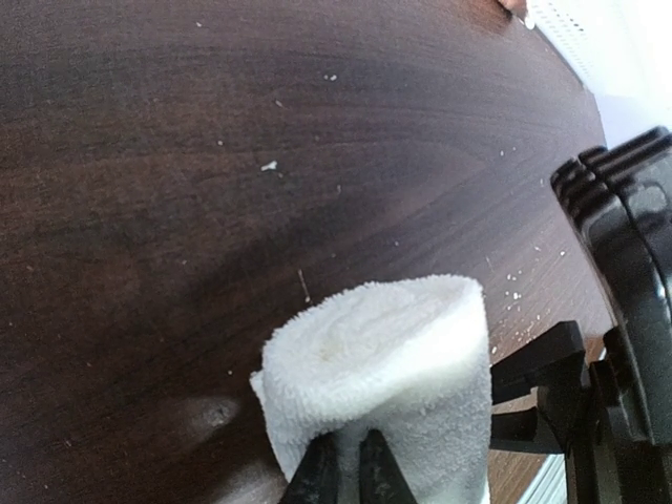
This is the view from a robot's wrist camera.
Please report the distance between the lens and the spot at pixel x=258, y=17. Somewhere near 10.6 centimeters.
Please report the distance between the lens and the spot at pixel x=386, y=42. Somewhere near 14.4 centimeters.
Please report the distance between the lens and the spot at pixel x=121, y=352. Somewhere near 8.0 centimeters.
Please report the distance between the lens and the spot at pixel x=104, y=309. Somewhere near 7.8 centimeters.
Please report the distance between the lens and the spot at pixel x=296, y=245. Somewhere near 11.4 centimeters.
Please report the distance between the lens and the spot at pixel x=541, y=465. Somewhere near 25.4 centimeters.
